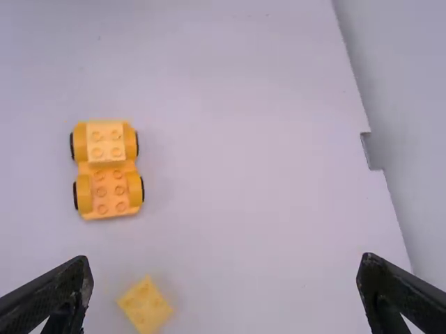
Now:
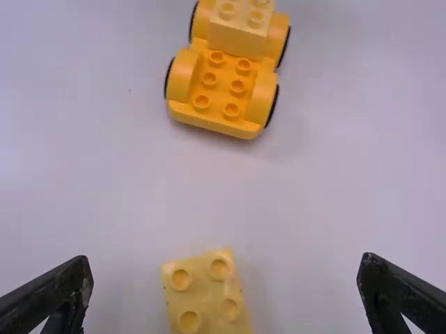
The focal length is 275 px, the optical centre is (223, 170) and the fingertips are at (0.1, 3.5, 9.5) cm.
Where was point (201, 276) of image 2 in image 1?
[138, 298]
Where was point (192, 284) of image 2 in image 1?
[135, 303]
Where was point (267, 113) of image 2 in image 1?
[141, 197]
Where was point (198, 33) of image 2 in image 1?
[80, 158]
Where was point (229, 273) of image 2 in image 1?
[151, 291]
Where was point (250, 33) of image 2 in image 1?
[116, 160]
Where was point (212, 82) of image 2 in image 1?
[103, 193]
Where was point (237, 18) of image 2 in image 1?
[105, 155]
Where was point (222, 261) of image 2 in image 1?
[145, 288]
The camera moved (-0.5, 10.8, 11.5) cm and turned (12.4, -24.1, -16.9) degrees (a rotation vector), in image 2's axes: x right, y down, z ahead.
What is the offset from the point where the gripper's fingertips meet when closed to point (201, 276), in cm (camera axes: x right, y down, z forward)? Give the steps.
In image 1: (138, 298)
Lens distortion: small
With the camera's turn undone = (138, 298) rotated by (-12.4, 24.1, 16.9) degrees = (208, 351)
Parallax in y = 351 - 276 = 75 px
Pixels from centre = 351 - 170 = 181 px
Depth = (focal length * move down - pixels from centre * move ahead) / parallax = (275 * 10.8 - 181 * 11.5) / 75 = (2970 - 2081.5) / 75 = 888.5 / 75 = 11.8 cm
Right of the camera = (x - centre x) * depth / focal length = (201 - 223) * 11.8 / 275 = -0.9 cm
Down from the camera = (y - centre y) * depth / focal length = (276 - 170) * 11.8 / 275 = 4.5 cm
From the fingertips = (right, down, depth) - fingertips = (-0.9, 4.5, 11.8) - (0.1, 3.5, 9.5) = (-1.0, 1.0, 2.3) cm
Would the fingertips close on that exact spot? no
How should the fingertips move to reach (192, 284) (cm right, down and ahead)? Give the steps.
In image 1: (135, 303)
Lens distortion: small
With the camera's turn undone = (135, 303) rotated by (-12.4, 24.1, 16.9) degrees = (204, 354)
Parallax in y = 354 - 284 = 70 px
Pixels from centre = 354 - 170 = 184 px
Depth = (focal length * move down - pixels from centre * move ahead) / parallax = (275 * 10.8 - 184 * 11.5) / 70 = (2970 - 2116) / 70 = 854 / 70 = 12.2 cm
Right of the camera = (x - centre x) * depth / focal length = (192 - 223) * 12.2 / 275 = -1.4 cm
Down from the camera = (y - centre y) * depth / focal length = (284 - 170) * 12.2 / 275 = 5.1 cm
From the fingertips = (right, down, depth) - fingertips = (-1.4, 5.1, 12.2) - (0.1, 3.5, 9.5) = (-1.5, 1.6, 2.7) cm
Would the fingertips close on that exact spot? no
